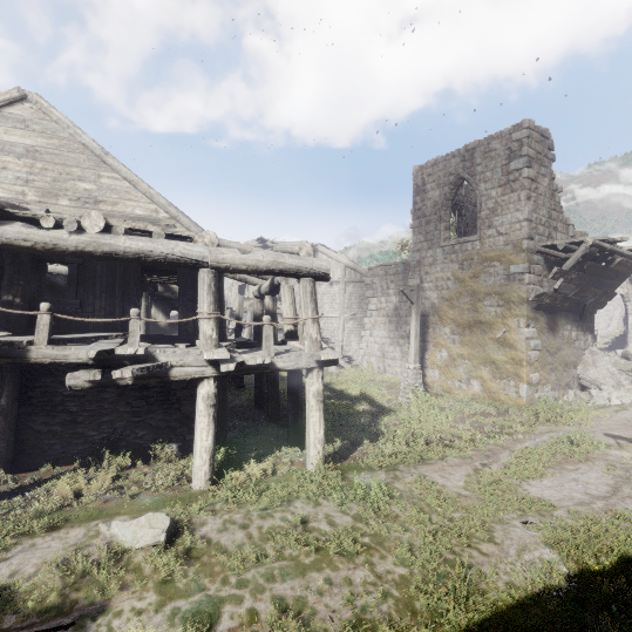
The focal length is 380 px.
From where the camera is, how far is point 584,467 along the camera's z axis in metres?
8.66

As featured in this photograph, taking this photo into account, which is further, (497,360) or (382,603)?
(497,360)

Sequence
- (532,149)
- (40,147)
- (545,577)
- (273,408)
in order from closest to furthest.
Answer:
(545,577)
(40,147)
(273,408)
(532,149)

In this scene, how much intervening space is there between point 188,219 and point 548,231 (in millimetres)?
14010

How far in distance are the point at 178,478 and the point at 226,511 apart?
7.80 ft

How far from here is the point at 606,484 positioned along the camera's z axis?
7704 mm

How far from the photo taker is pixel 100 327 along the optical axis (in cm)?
934

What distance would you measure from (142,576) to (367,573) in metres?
2.85

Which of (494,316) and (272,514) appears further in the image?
(494,316)

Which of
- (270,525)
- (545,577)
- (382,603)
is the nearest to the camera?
(382,603)

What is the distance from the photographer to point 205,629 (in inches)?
160

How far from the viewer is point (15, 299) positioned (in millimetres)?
8358

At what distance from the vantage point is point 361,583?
4.82m

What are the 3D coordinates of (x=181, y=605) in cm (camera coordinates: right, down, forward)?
(-152, 326, 441)

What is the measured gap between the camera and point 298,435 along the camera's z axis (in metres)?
10.9

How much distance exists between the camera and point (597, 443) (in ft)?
31.8

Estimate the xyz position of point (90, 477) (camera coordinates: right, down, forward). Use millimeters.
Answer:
(-4811, 3440, 8234)

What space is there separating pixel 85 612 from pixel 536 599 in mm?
5217

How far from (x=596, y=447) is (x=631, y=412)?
17.6 ft

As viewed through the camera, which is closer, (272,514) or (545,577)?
(545,577)

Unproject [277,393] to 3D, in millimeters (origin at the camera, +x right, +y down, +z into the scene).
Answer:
(-1334, 2648, 13127)

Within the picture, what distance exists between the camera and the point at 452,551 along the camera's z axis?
5428 millimetres

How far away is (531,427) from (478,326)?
16.7 ft
